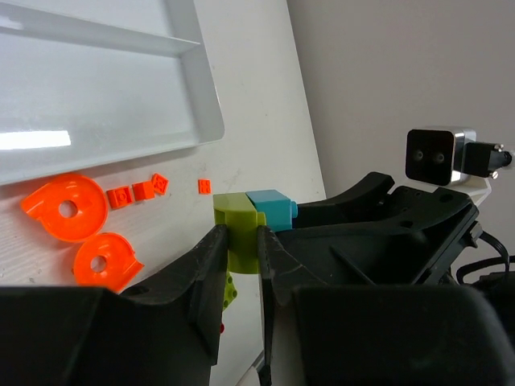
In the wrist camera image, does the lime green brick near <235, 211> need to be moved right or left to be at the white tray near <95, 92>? left
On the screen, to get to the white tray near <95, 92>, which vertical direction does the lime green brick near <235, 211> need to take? up
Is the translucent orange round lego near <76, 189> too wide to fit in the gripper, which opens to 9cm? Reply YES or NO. NO
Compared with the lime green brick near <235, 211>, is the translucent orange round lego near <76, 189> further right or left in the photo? left
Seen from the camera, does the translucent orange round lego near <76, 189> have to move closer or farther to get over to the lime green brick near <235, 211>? closer
